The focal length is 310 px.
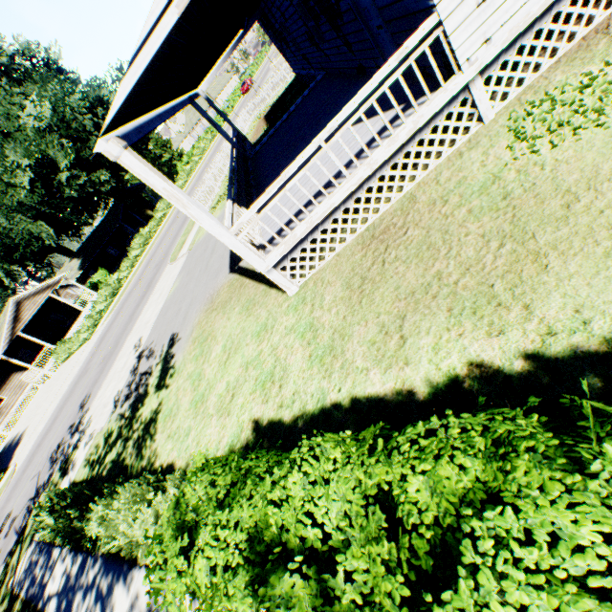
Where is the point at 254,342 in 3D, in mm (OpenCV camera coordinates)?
(-1202, 865, 7191)

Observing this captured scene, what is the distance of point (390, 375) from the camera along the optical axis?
4.22 m

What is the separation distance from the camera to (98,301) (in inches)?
1118

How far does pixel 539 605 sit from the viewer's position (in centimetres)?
114

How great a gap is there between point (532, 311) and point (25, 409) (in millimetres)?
43436

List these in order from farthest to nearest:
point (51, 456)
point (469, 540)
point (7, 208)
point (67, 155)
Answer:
1. point (67, 155)
2. point (7, 208)
3. point (51, 456)
4. point (469, 540)

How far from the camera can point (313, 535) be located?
1945 mm

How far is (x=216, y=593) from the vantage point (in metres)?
2.24

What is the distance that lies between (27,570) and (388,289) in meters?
13.2

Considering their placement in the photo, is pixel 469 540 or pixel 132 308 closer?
pixel 469 540

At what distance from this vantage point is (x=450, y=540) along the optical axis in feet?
4.98

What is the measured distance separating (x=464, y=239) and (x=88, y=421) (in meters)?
15.8

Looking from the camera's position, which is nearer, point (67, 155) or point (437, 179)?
point (437, 179)

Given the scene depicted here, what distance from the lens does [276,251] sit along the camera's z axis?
6.53m

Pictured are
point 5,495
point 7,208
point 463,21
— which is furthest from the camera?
point 7,208

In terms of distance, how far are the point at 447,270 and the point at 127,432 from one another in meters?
10.3

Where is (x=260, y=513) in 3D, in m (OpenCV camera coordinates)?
(-0.34, 1.54, 2.28)

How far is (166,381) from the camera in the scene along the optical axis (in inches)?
380

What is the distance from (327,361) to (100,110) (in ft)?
128

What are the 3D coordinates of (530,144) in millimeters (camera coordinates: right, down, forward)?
(3378, -2427, 4609)

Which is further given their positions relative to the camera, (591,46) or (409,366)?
(591,46)

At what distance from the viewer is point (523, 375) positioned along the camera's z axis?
3.14m

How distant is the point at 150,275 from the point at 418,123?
71.9 ft
